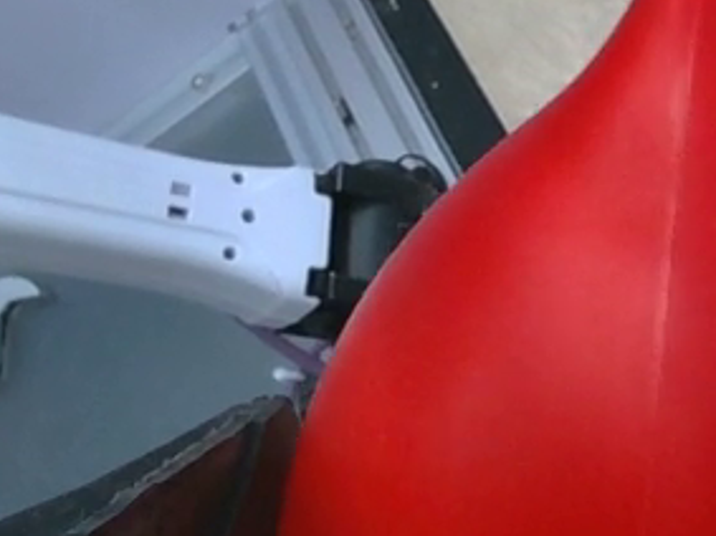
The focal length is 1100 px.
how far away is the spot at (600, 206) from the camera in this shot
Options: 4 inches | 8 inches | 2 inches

4 inches

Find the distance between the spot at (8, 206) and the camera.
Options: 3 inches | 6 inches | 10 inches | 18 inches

18 inches

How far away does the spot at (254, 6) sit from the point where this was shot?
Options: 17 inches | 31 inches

31 inches

